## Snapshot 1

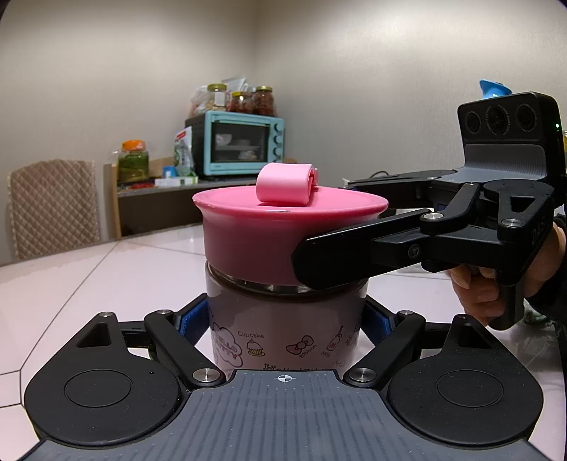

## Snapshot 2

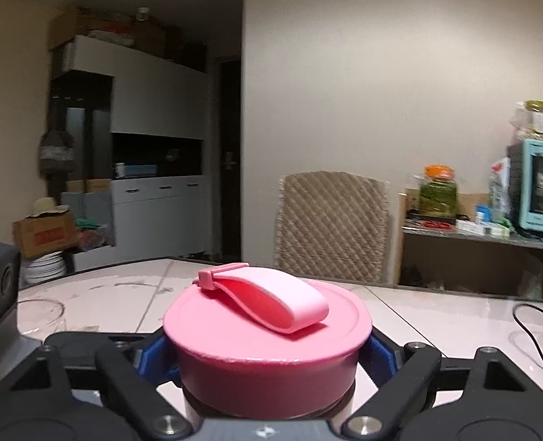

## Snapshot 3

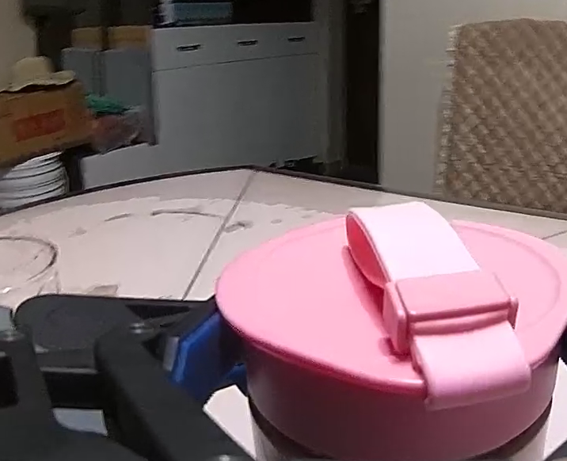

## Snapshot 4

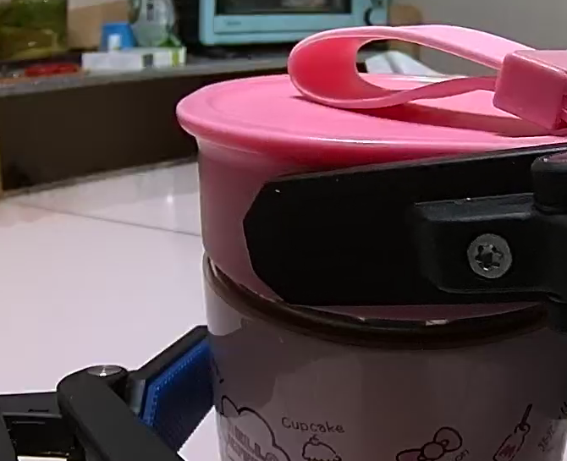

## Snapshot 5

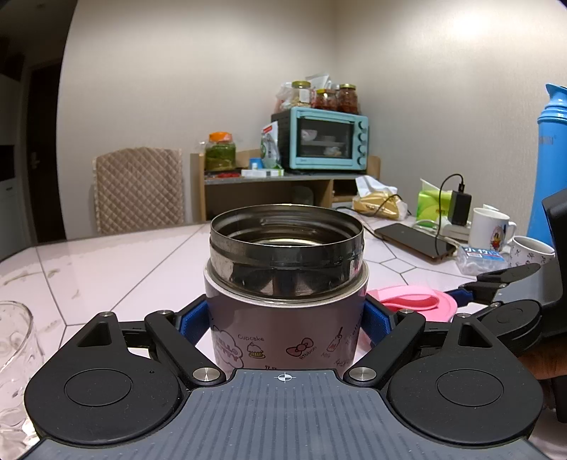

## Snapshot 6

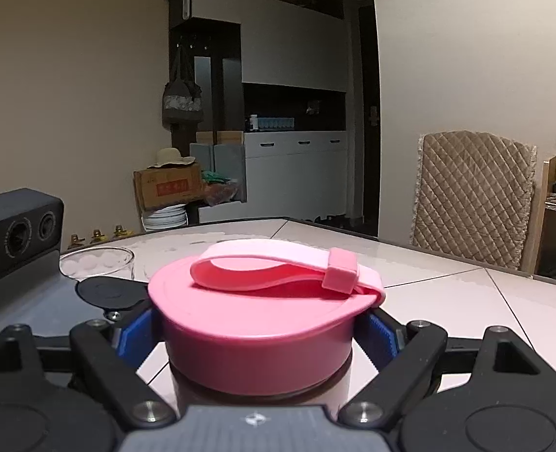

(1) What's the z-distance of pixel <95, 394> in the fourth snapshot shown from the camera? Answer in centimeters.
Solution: About 10.0 centimetres.
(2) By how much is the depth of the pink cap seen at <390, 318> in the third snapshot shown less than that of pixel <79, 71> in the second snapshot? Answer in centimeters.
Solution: 176.3 centimetres.
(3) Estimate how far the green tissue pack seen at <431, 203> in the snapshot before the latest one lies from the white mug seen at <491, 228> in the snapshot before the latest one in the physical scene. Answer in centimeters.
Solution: About 20.5 centimetres.
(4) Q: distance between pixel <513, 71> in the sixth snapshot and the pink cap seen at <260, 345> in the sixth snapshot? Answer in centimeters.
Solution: About 132.2 centimetres.
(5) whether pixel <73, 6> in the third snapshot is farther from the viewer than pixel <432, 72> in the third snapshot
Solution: Yes.
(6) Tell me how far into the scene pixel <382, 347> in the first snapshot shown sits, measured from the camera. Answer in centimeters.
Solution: About 7.5 centimetres.
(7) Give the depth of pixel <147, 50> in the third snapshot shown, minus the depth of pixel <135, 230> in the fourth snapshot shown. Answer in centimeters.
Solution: 192.2 centimetres.
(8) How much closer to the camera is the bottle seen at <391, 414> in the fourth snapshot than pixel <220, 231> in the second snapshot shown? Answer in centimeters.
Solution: 334.6 centimetres.
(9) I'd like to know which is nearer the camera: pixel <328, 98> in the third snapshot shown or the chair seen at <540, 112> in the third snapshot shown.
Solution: The chair seen at <540, 112> in the third snapshot shown.
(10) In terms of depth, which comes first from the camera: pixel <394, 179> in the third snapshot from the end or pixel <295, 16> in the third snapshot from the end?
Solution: Pixel <394, 179> in the third snapshot from the end.
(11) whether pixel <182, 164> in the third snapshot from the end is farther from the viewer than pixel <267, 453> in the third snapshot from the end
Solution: Yes.
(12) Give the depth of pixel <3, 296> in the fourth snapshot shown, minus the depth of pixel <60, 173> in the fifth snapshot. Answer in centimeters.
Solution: -60.1 centimetres.
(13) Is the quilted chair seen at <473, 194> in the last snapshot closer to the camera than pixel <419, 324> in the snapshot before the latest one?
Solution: No.
